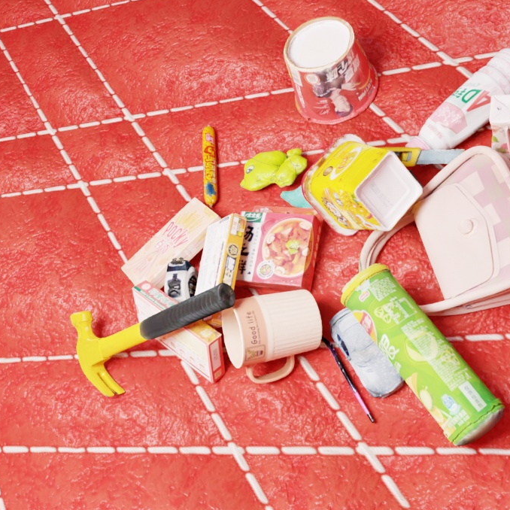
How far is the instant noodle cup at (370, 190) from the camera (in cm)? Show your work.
Edges: (323, 155), (394, 226)
Actual span parallel to the image plane ≈ 13.1 cm
Span in the image = sqrt((394 - 323)^2 + (226 - 155)^2) = 100 px
Focal length ≈ 690 px
Distance = focal length * actual span / span in the image = 690 * 13.1 / 100 = 90.4 cm
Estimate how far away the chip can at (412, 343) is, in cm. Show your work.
Edges: (353, 277), (486, 433)
Actual span parallel to the image plane ≈ 23.5 cm
Span in the image = sqrt((486 - 353)^2 + (433 - 277)^2) = 205 px
Distance = focal length * actual span / span in the image = 690 * 23.5 / 205 = 79.1 cm
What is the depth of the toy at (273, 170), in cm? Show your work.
Edges: (243, 173), (307, 164)
Actual span parallel to the image plane ≈ 9.7 cm
Span in the image = sqrt((307 - 243)^2 + (173 - 164)^2) = 65 px
Distance = focal length * actual span / span in the image = 690 * 9.7 / 65 = 103.0 cm
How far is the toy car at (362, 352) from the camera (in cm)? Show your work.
Edges: (334, 315), (391, 394)
Actual span parallel to the image plane ≈ 12.1 cm
Span in the image = sqrt((391 - 334)^2 + (394 - 315)^2) = 97 px
Distance = focal length * actual span / span in the image = 690 * 12.1 / 97 = 86.1 cm
